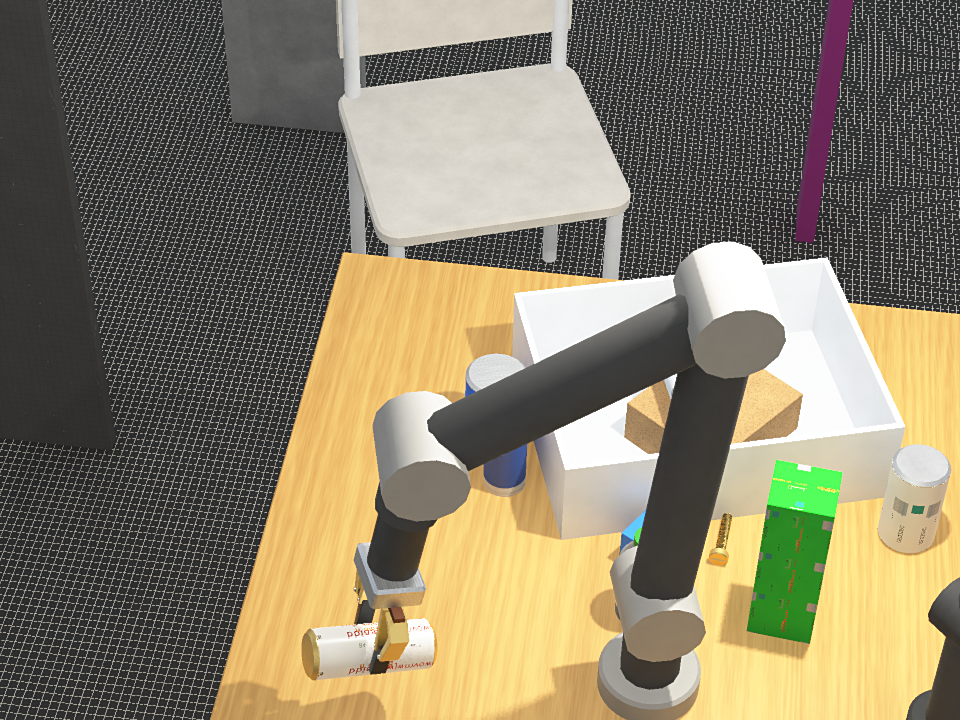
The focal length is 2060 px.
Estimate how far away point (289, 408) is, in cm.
374.9
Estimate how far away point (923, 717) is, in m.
2.177
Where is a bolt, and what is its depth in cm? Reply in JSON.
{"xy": [720, 549], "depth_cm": 235.8}
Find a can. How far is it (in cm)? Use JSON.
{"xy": [358, 650], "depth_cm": 210.7}
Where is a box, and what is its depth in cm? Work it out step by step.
Position in the image: (793, 550)
Opposite edges: (760, 545), (826, 558)
Size in pixels = √((826 − 760)² + (558 − 545)²) = 67 px
Real size ≈ 7.0 cm
Depth = focal length × real size ÷ size in pixels = 2060 × 7.0 ÷ 67 = 215.2 cm
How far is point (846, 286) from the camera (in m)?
4.008
